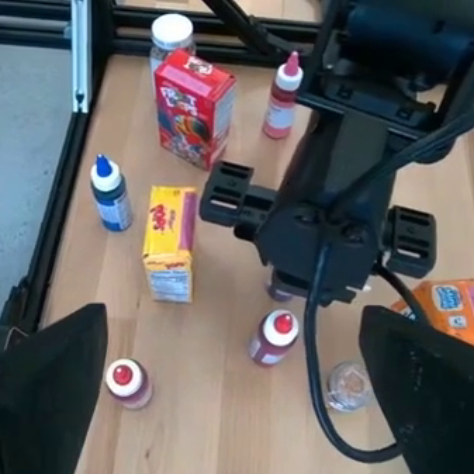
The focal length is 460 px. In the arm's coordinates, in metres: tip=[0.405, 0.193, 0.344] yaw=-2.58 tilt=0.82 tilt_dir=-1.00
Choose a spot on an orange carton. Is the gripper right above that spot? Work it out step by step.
Orange carton: at (449, 300)
Going straight down, the gripper lands at: (211, 434)
Error right in the picture ≈ 0.187 m
Error up in the picture ≈ 0.090 m
Picture right, in the arm's axes = (cos(yaw), sin(yaw)) = (cos(-2.58), sin(-2.58)) = (-0.846, -0.533)
Picture up, in the arm's axes = (-sin(yaw), cos(yaw)) = (0.533, -0.846)
Move = error right * picture right + error up * picture up = 0.187 * (-0.846, -0.533) + 0.090 * (0.533, -0.846) = (-0.110, -0.176) m
New position = tip + move = (0.405, 0.193) + (-0.110, -0.176) = (0.295, 0.017) m
Distance to move = sqrt((-0.110)^2 + (-0.176)^2) = 0.208 m
Lined up (within 0.02 m)? 0.208 >= 0.02, so no
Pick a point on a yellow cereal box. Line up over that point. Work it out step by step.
Yellow cereal box: at (165, 251)
Going straight down, the gripper lands at: (211, 434)
Error right in the picture ≈ -0.038 m
Error up in the picture ≈ 0.130 m
Picture right, in the arm's axes = (cos(yaw), sin(yaw)) = (cos(-2.58), sin(-2.58)) = (-0.846, -0.533)
Picture up, in the arm's axes = (-sin(yaw), cos(yaw)) = (0.533, -0.846)
Move = error right * picture right + error up * picture up = -0.038 * (-0.846, -0.533) + 0.130 * (0.533, -0.846) = (0.101, -0.090) m
New position = tip + move = (0.405, 0.193) + (0.101, -0.090) = (0.506, 0.103) m
Distance to move = sqrt(0.101^2 + (-0.090)^2) = 0.135 m
Lined up to begin with (within 0.02 m)? 0.135 >= 0.02, so no
